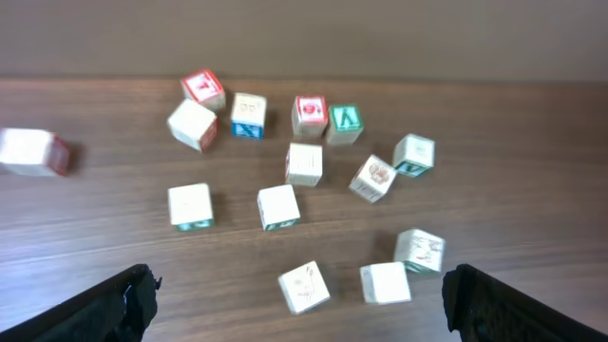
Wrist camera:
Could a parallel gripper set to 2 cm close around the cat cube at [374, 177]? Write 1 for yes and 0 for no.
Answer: 0
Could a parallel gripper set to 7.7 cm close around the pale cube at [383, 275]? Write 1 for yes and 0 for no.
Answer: 1
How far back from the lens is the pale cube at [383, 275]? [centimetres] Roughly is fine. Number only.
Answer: 26
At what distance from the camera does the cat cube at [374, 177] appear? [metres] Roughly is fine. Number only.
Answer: 0.29
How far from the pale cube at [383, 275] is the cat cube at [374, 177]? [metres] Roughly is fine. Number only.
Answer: 0.09
